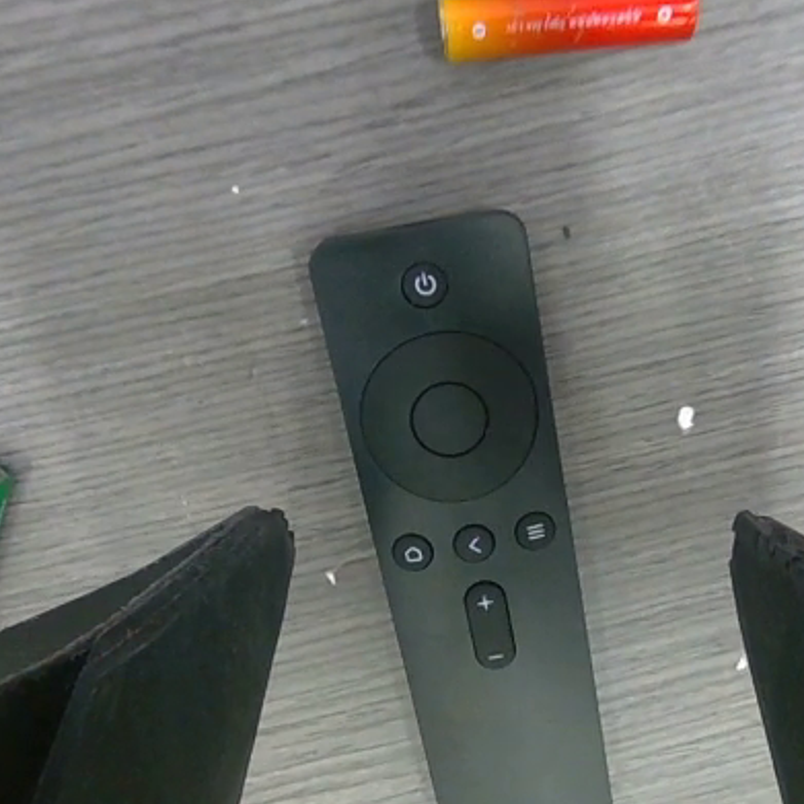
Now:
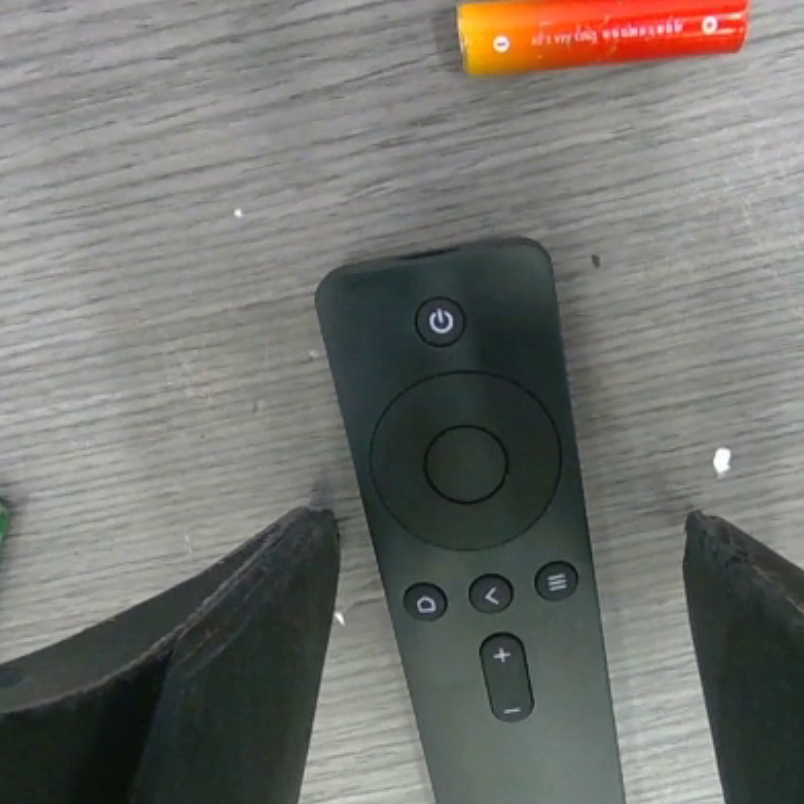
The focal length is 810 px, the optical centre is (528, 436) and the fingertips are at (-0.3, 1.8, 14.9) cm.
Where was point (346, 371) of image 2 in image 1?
[337, 333]
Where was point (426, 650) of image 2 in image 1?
[414, 600]
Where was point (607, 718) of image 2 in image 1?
[586, 669]
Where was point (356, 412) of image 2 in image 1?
[347, 372]
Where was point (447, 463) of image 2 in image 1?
[432, 418]
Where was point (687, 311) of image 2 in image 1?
[651, 278]
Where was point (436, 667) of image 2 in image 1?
[424, 616]
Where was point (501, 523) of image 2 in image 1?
[483, 475]
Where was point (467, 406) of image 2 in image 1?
[450, 364]
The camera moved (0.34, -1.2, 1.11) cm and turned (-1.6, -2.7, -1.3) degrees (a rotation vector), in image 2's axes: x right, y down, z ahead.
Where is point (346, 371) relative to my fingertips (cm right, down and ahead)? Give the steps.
In image 1: (337, 333)
Lens distortion: small
With the camera's turn undone = (337, 333) rotated by (1.6, 2.7, 1.3) degrees = (379, 307)
Parallax in y = 307 - 371 = -64 px
Pixels from centre = 307 - 436 = -129 px
Depth = (focal length * move down - pixels from centre * move ahead) / parallax = (810 * (-1.2) - (-129) * 1.11) / (-64) = (-972 - (-143.19)) / (-64) = -828.81 / (-64) = 13.0 cm
Right of the camera = (x - centre x) * depth / focal length = (346 - 528) * 13.0 / 810 = -2.9 cm
Down from the camera = (y - centre y) * depth / focal length = (371 - 436) * 13.0 / 810 = -1.0 cm
Offset = (right, down, depth) - fingertips = (-2.9, -1.0, 13.0) - (-0.3, 1.8, 14.9) = (-2.6, -2.8, -1.9) cm
If I closed now, would that point be between the fingertips? no
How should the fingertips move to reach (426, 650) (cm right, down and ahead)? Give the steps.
In image 1: (414, 600)
Lens distortion: small
With the camera's turn undone = (414, 600) rotated by (1.6, 2.7, 1.3) degrees = (450, 574)
Parallax in y = 574 - 650 = -76 px
Pixels from centre = 574 - 436 = 138 px
Depth = (focal length * move down - pixels from centre * move ahead) / parallax = (810 * (-1.2) - 138 * 1.11) / (-76) = (-972 - 153.18) / (-76) = -1125.18 / (-76) = 14.8 cm
Right of the camera = (x - centre x) * depth / focal length = (426 - 528) * 14.8 / 810 = -1.9 cm
Down from the camera = (y - centre y) * depth / focal length = (650 - 436) * 14.8 / 810 = 3.9 cm
Offset = (right, down, depth) - fingertips = (-1.9, 3.9, 14.8) - (-0.3, 1.8, 14.9) = (-1.6, 2.1, -0.1) cm
If I closed now, would that point be between the fingertips? maybe
